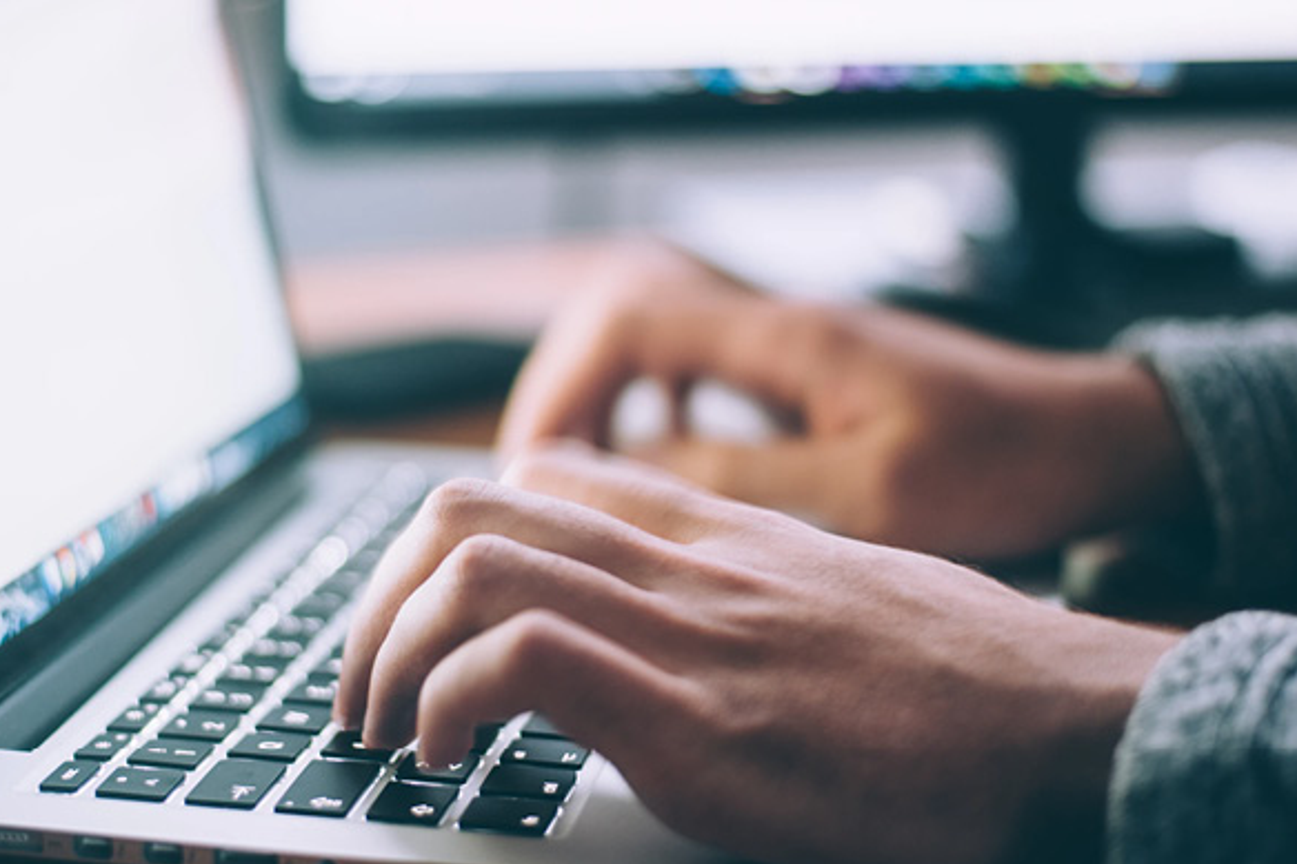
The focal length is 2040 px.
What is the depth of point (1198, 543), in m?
0.51
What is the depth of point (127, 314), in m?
0.50
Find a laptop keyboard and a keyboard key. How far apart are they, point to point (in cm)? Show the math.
Laptop keyboard: at (287, 725), depth ≈ 41.4 cm
Keyboard key: at (327, 789), depth ≈ 39.0 cm
Difference in the image plane ≈ 1.4 cm
Depth difference = 41.4 − 39.0 = 2.4 cm
Straight-line distance = √(difference in the image plane² + depth difference²) = √(1.4² + 2.4²) = 2.8 cm
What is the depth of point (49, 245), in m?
0.47
